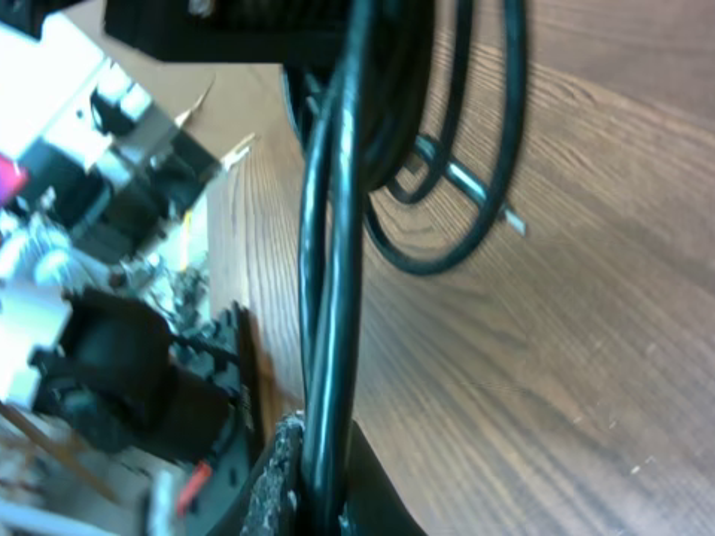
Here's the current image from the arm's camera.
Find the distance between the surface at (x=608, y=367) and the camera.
~251 millimetres
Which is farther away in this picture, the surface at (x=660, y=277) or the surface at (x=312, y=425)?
the surface at (x=660, y=277)
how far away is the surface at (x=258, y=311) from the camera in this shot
~501 millimetres
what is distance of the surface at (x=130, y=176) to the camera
~3436 millimetres
